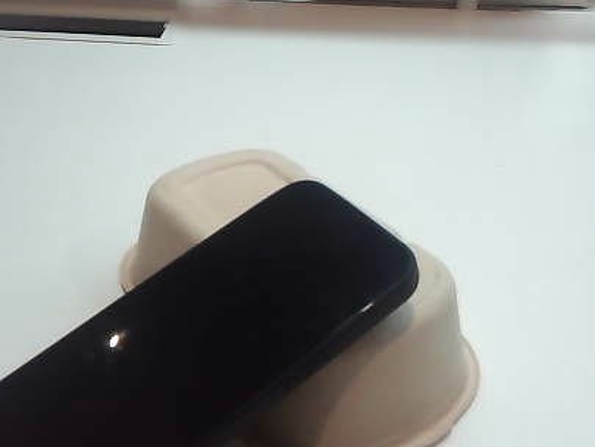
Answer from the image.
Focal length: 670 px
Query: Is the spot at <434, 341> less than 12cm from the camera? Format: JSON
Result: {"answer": false}
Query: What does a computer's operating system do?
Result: It manages the computer's hardware and lets other programs run.
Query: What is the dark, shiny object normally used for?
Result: making calls and using apps
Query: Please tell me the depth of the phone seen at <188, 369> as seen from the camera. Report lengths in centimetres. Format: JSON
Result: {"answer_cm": 22.4}
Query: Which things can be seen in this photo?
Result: A black phone, a beige molded container and a white surface.
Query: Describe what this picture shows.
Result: A black phone lies tilted across an upturned beige container on a white surface.
